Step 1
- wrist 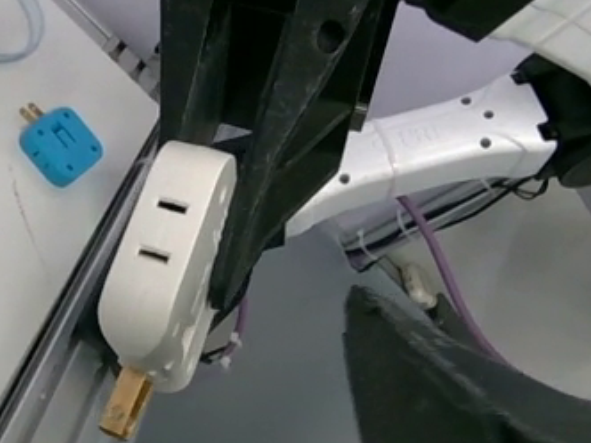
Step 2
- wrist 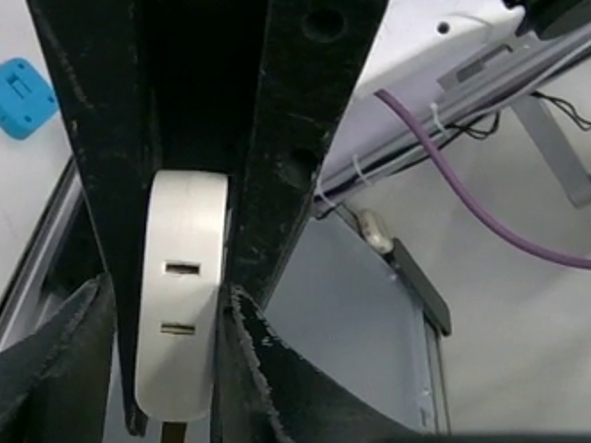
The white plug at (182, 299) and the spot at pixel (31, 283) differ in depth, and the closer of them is the white plug at (182, 299).
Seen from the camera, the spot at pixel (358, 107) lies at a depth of 82.1 cm.
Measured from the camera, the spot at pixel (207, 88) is 14.0 cm away.
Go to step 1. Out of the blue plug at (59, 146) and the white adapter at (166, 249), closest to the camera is the white adapter.
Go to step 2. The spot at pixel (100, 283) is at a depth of 13.9 cm.
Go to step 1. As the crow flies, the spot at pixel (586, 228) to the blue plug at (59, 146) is 66.1 cm.
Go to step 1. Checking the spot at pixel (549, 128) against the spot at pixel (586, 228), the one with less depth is the spot at pixel (549, 128).
